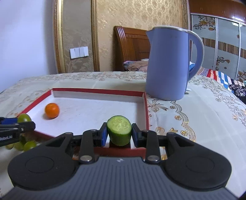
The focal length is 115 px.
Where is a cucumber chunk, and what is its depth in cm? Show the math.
Pixel: (119, 131)
Edges: (107, 130), (131, 130)
Size in the image = 131 - 107 = 24 px
Actual size ~ 2.6 cm
Distance from the camera = focal length * actual size / size in the image = 115 * 2.6 / 24 = 12.5 cm
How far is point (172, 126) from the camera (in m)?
0.237
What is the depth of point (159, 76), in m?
0.336
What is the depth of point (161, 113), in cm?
28.1
